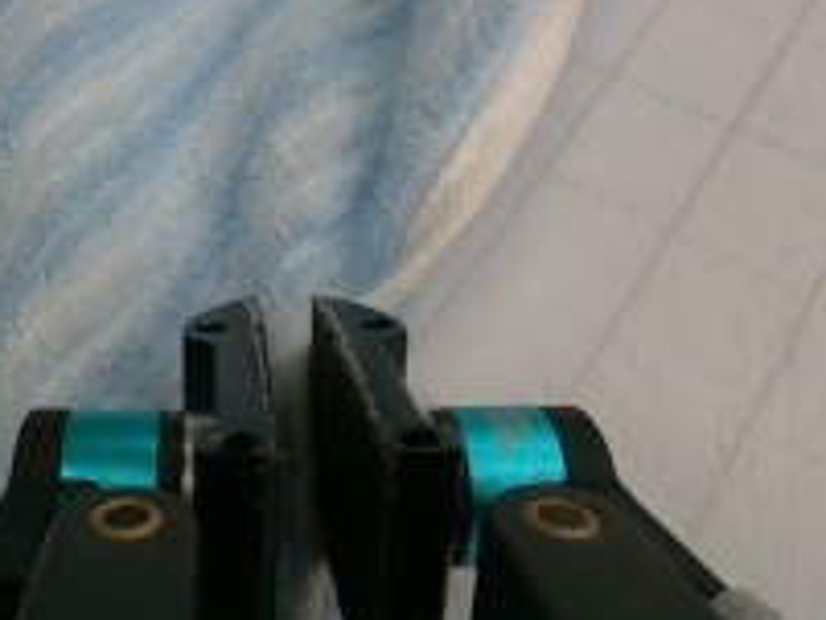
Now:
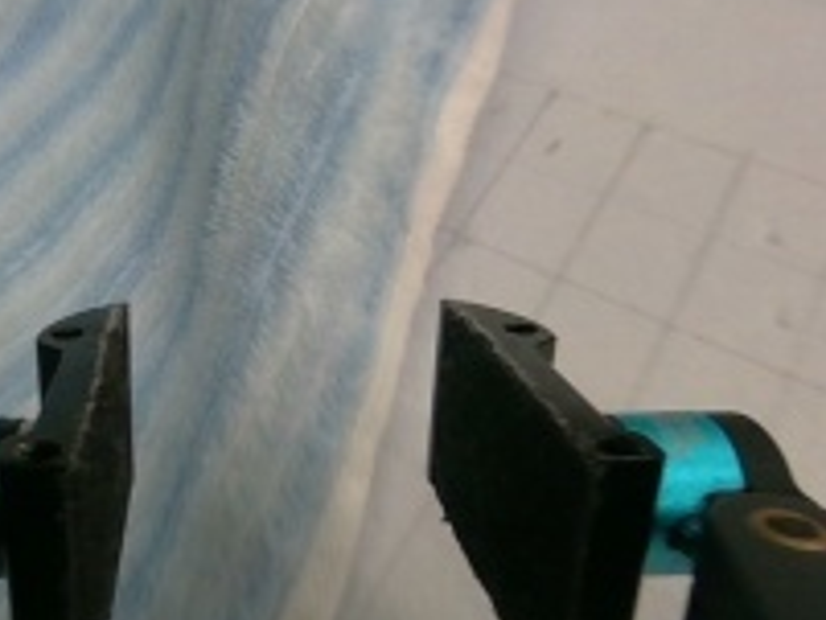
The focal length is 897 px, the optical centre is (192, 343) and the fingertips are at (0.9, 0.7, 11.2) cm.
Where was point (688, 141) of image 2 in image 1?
out of view
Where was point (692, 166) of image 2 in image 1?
out of view
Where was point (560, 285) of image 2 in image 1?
[615, 80]
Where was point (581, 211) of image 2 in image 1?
[645, 8]
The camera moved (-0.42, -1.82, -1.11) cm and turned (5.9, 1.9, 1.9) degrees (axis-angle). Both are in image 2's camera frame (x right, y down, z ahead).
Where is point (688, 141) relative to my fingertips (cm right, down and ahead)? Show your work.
In image 1: out of view, so can't triangulate
Depth by eye: about 17.5 cm
Right of the camera = (x - centre x) * depth / focal length = (688 - 192) * 17.5 / 897 = 9.7 cm
Down from the camera = (y - centre y) * depth / focal length = (141 - 343) * 17.5 / 897 = -3.9 cm
Offset = (right, down, depth) - fingertips = (9.7, -3.9, 17.5) - (0.9, 0.7, 11.2) = (8.8, -4.6, 6.3) cm
Between the fingers? no
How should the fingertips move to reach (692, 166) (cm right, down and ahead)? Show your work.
In image 1: out of view, so can't triangulate
Depth by eye: about 17.2 cm
Right of the camera = (x - centre x) * depth / focal length = (692 - 192) * 17.2 / 897 = 9.6 cm
Down from the camera = (y - centre y) * depth / focal length = (166 - 343) * 17.2 / 897 = -3.4 cm
Offset = (right, down, depth) - fingertips = (9.6, -3.4, 17.2) - (0.9, 0.7, 11.2) = (8.7, -4.1, 6.0) cm
Between the fingers? no
